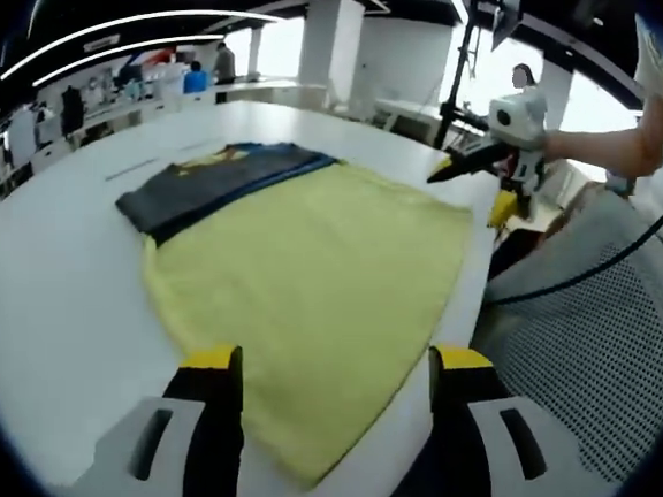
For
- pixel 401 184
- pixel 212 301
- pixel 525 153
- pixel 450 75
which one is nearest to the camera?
pixel 212 301

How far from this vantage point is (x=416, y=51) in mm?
3230

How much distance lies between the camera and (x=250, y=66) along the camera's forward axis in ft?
14.634

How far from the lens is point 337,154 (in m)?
0.436

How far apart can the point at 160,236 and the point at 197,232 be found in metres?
0.041

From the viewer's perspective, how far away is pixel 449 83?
3.274 m

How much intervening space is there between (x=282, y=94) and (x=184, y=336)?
3.164 metres

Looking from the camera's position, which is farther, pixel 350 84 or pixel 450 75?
pixel 350 84

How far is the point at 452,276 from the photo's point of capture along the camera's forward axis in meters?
0.215

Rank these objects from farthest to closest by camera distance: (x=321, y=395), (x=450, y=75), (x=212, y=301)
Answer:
(x=450, y=75) → (x=212, y=301) → (x=321, y=395)

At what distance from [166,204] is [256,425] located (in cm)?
25.4

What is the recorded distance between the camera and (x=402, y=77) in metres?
3.650

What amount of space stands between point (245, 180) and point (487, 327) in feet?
1.062

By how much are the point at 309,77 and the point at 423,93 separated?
6.894 feet

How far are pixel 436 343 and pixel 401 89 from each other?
16.106ft

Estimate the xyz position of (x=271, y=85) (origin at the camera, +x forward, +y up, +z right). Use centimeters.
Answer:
(255.7, 207.9, -78.0)

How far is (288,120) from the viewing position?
65.4cm

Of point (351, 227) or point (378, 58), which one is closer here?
point (351, 227)

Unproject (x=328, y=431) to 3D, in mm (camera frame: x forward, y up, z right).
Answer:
(106, -100, -2)

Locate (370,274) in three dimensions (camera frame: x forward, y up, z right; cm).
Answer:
(20.5, -2.2, 3.3)

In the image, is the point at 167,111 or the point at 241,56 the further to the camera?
the point at 241,56

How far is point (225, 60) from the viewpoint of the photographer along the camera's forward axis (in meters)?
3.134

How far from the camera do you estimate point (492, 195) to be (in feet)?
1.369
